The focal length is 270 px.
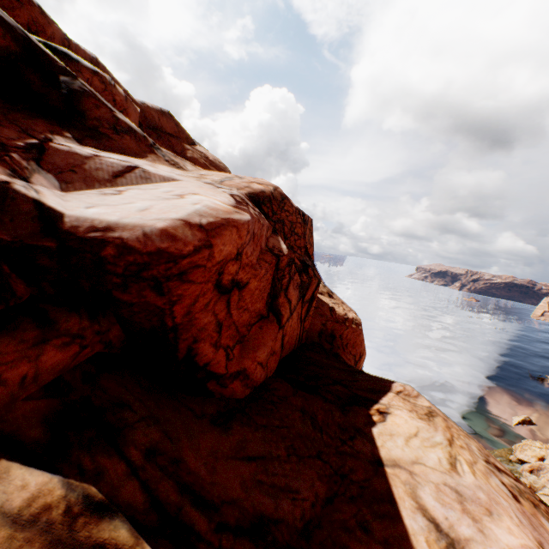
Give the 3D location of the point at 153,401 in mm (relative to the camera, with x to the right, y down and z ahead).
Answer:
(-3041, 3192, 6926)

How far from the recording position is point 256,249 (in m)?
9.26

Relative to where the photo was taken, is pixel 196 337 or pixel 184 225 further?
pixel 196 337

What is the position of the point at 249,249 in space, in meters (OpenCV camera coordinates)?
(-0.77, -0.77, 8.39)

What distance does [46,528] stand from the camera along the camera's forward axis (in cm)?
352

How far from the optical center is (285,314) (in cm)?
1084

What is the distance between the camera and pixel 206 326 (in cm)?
776

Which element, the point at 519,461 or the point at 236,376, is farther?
the point at 519,461

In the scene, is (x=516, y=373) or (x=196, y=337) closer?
(x=196, y=337)

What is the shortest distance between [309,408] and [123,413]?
17.9 ft

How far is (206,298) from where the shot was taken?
7316 millimetres

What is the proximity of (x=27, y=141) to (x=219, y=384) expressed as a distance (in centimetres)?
895

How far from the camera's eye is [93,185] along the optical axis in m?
8.59

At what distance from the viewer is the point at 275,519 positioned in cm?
543

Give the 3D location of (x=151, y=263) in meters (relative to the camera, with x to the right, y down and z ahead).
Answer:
(-2.64, -0.23, 5.89)

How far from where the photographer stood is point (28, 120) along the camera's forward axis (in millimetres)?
8891

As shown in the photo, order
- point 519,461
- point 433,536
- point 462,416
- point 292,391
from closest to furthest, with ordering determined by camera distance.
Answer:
point 433,536
point 292,391
point 519,461
point 462,416

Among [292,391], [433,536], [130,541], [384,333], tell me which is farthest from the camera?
[384,333]

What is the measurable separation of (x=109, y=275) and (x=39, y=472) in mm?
3602

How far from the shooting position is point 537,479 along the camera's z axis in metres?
23.7

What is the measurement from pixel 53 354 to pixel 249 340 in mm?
5324

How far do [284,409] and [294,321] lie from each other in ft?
14.0

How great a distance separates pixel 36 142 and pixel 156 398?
325 inches
